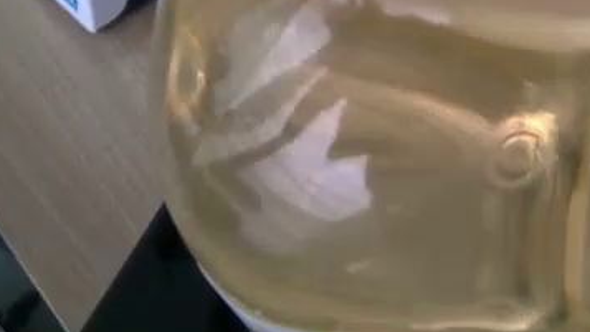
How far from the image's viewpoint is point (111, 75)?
42.6 centimetres

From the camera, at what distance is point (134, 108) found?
41.8cm

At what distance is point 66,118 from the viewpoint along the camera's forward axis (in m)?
0.408

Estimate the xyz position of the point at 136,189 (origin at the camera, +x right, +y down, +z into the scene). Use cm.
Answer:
(-11.0, 1.5, 39.8)

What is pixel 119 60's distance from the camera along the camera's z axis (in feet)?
1.416

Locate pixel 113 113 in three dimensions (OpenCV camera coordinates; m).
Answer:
(-0.133, -0.040, 0.415)

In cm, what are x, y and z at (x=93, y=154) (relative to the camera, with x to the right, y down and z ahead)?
(-14.1, -0.9, 40.1)

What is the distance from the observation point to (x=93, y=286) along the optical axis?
0.371 meters

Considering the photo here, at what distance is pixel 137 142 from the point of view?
410 mm

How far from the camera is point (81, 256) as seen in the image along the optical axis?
0.376 m

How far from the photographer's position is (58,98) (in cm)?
41.1

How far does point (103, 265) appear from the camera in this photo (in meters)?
0.376
